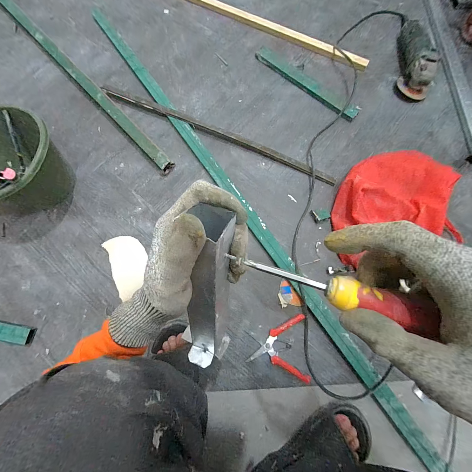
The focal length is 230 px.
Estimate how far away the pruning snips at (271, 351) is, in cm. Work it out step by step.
Opposite edges: (301, 313), (301, 381)
Actual span ≈ 16.1 cm
Span in pixels = 381 - 313 = 68 px
Depth = focal length · actual span / span in pixels = 230 · 16.1 / 68 = 54.5 cm
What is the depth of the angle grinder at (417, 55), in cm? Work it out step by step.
Opposite edges: (417, 20), (416, 101)
Actual span ≈ 25.5 cm
Span in pixels = √((417 - 416)² + (101 - 20)²) = 81 px
Depth = focal length · actual span / span in pixels = 230 · 25.5 / 81 = 72.4 cm
